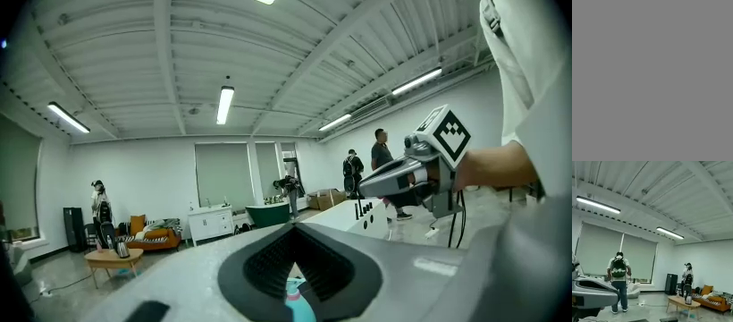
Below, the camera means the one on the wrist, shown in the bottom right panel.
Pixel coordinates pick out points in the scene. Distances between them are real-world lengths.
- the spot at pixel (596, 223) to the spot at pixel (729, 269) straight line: 18.1 feet
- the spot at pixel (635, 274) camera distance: 17.0 feet
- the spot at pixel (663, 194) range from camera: 8.5 feet
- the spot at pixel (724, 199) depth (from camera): 6.1 feet
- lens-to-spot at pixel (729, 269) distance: 10.1 feet
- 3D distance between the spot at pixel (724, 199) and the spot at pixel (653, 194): 5.2 feet
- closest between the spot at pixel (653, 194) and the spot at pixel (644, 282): the spot at pixel (653, 194)
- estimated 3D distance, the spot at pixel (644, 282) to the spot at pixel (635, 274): 2.1 feet
